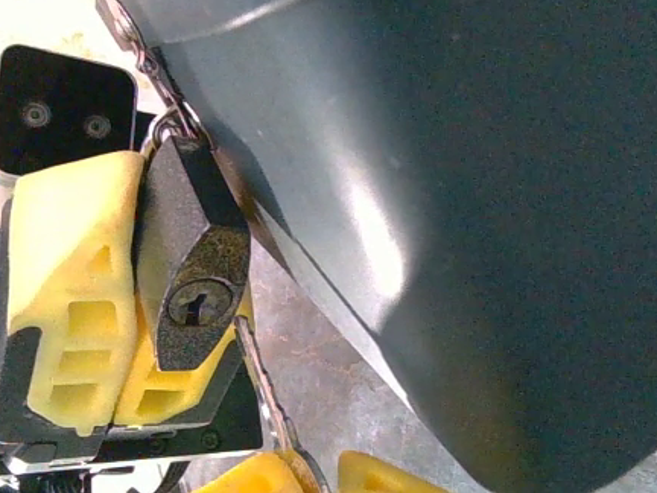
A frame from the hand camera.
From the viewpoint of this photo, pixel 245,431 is 176 mm away.
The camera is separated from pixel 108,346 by 120 mm.
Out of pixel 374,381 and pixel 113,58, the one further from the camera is pixel 113,58.
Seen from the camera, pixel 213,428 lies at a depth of 171 mm.
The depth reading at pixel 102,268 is 110 mm.
